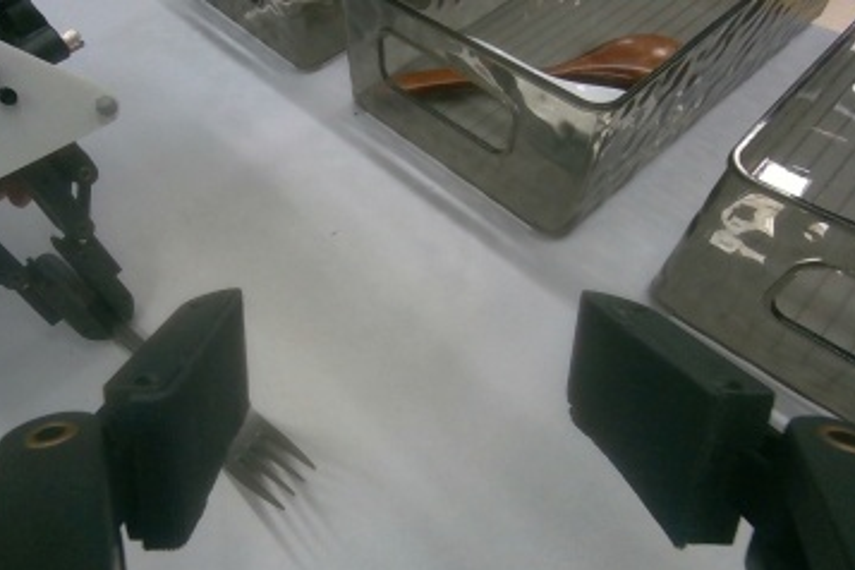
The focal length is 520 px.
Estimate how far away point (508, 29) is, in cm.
33.1
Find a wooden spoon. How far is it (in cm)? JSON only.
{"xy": [614, 65], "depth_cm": 28.5}
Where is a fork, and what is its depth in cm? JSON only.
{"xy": [264, 453], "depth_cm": 20.2}
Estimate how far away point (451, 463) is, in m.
0.20
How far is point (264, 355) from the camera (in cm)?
22.6
